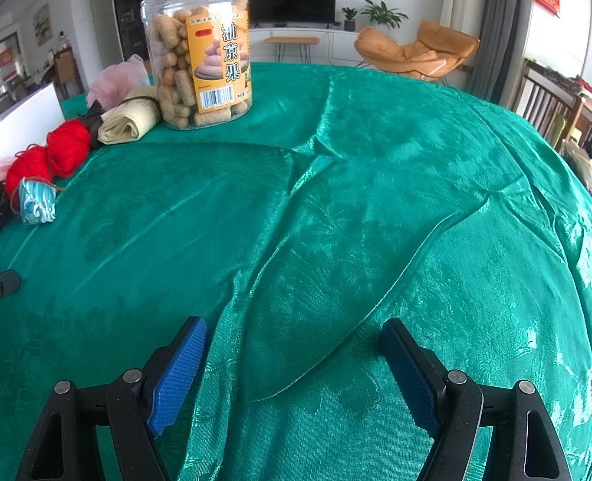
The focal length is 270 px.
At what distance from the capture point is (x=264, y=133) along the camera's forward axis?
0.743ft

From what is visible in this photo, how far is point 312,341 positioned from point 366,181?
120 mm

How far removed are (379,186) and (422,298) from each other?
88 mm

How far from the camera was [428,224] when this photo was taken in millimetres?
158

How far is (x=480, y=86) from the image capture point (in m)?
1.599

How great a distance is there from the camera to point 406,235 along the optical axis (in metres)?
0.151

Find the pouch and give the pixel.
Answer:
(37,206)

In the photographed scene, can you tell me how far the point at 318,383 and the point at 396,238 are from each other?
9.2cm

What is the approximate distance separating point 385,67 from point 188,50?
5.126 feet

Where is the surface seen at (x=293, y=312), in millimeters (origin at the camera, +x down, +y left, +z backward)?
(33, 1, -120)

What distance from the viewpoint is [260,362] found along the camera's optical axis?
0.104m

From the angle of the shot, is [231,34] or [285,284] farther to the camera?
[231,34]

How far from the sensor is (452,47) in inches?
50.31

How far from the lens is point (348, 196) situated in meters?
0.172

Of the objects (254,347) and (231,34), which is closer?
(254,347)

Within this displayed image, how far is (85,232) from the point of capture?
0.500 ft

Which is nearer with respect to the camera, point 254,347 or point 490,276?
point 254,347

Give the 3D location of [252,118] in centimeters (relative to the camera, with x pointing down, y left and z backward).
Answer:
(-12.4, 4.4, -25.0)
